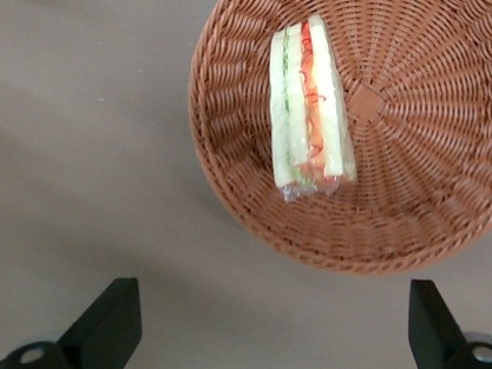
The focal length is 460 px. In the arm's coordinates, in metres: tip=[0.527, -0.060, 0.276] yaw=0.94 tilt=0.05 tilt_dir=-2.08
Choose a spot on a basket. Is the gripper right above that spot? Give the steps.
Basket: at (439, 44)
Where the gripper would land: (303, 178)
Offset right in the picture ≈ 0.112 m
Offset up in the picture ≈ 0.092 m
Picture right, in the arm's axes = (cos(yaw), sin(yaw)) = (cos(0.94), sin(0.94)) = (0.590, 0.808)
Picture up, in the arm's axes = (-sin(yaw), cos(yaw)) = (-0.808, 0.590)
Move = offset right * picture right + offset up * picture up = 0.112 * (0.590, 0.808) + 0.092 * (-0.808, 0.590) = (-0.008, 0.145) m
New position = tip + move = (0.527, -0.060) + (-0.008, 0.145) = (0.519, 0.085) m
Length of the move = sqrt((-0.008)^2 + 0.145^2) = 0.145 m
Lined up (within 0.02 m)? 0.145 >= 0.02, so no
